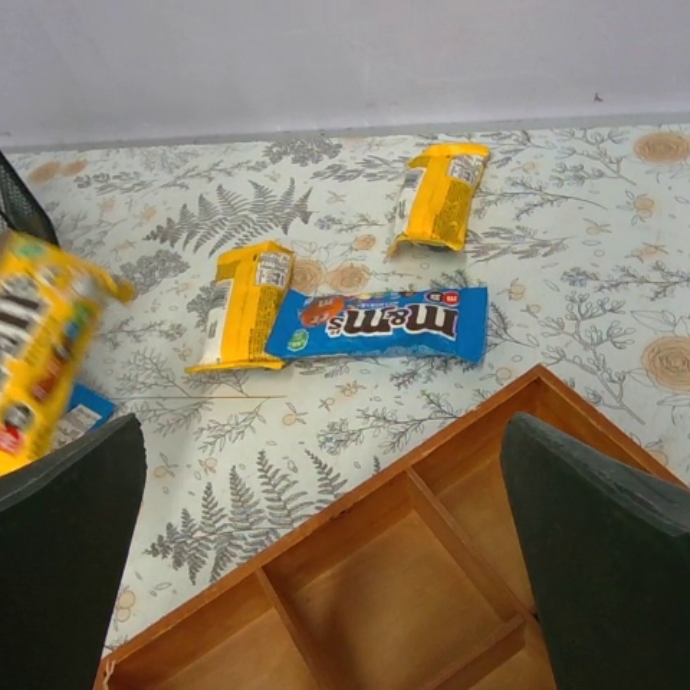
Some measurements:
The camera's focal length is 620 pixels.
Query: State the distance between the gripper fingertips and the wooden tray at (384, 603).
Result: 19.0 centimeters.
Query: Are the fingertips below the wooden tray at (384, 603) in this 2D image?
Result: No.
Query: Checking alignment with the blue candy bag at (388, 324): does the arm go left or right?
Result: Right, as far as I can tell.
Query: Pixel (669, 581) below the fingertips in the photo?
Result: Yes.
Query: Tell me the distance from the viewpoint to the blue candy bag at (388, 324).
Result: The depth is 38.9 centimeters.
